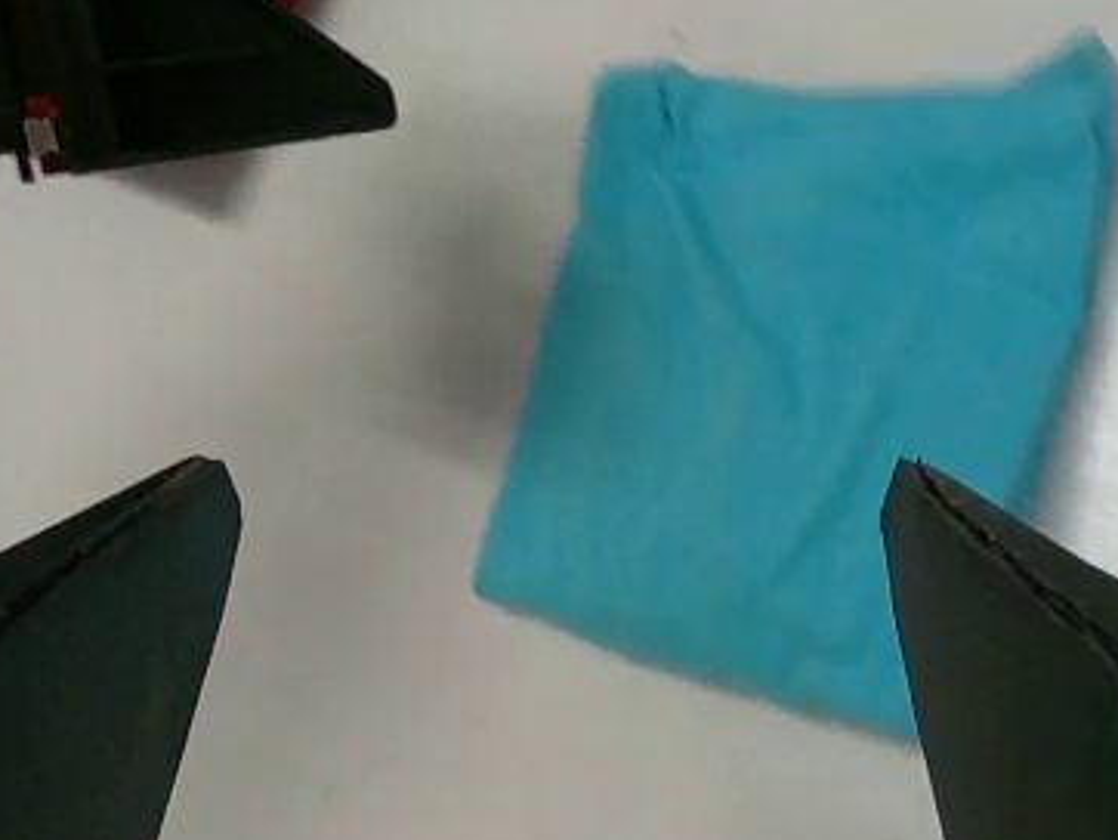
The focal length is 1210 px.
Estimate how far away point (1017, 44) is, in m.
0.40
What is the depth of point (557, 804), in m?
0.42
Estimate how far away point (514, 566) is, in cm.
42.9
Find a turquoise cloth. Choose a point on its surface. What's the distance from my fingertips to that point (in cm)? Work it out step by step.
Where the fingertips would meet: at (557, 493), depth: about 14.9 cm
Turquoise cloth: at (816, 291), depth: about 39.3 cm
Ahead = object depth - fingertip depth = 39.3 - 14.9 = 24.4 cm
Right of the fingertips: about 7.4 cm
Down from the fingertips: about -3.8 cm
Straight-line distance = sqrt(ahead^2 + right^2 + down^2) = sqrt(24.4^2 + 7.4^2 + (-3.8)^2) = 25.8 cm
